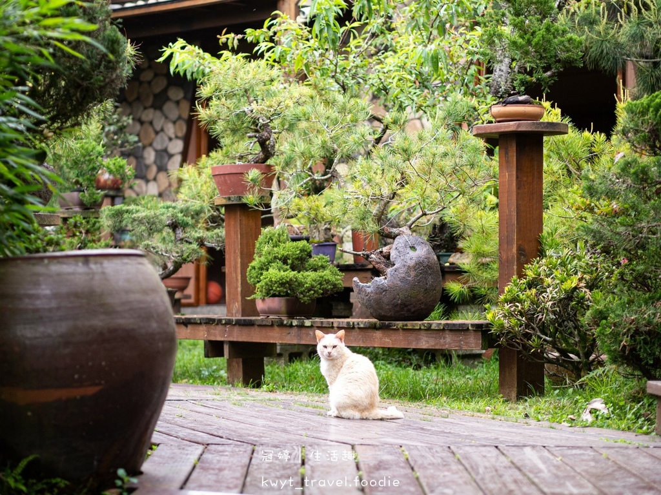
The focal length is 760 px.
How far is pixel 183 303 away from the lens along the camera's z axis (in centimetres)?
986

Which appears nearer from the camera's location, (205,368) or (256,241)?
(256,241)

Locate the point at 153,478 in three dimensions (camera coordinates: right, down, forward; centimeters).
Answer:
(-56, 73, 241)

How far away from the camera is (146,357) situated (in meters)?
2.23

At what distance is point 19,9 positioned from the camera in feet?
7.31

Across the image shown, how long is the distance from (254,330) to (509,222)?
201 cm

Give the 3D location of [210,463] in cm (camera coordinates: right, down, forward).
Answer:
(-41, 75, 262)

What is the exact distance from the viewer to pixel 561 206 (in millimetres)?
4977

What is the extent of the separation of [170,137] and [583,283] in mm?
6894

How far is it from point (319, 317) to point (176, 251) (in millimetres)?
1456

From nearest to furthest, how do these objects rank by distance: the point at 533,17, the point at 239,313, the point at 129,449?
the point at 129,449, the point at 533,17, the point at 239,313

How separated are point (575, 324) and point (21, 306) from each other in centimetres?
313

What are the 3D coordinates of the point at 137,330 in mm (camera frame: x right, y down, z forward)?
(-566, 245, 2221)

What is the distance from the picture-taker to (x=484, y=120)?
5867 mm

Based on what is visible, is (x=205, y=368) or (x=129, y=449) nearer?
(x=129, y=449)

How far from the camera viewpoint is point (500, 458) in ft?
8.86

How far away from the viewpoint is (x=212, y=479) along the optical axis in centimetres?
242

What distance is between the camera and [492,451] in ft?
9.22

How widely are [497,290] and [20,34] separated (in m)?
3.69

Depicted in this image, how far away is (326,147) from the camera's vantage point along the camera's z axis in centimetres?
568

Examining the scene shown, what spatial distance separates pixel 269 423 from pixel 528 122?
2325 millimetres

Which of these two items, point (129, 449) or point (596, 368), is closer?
point (129, 449)

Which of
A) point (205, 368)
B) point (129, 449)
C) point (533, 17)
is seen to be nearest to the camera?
point (129, 449)
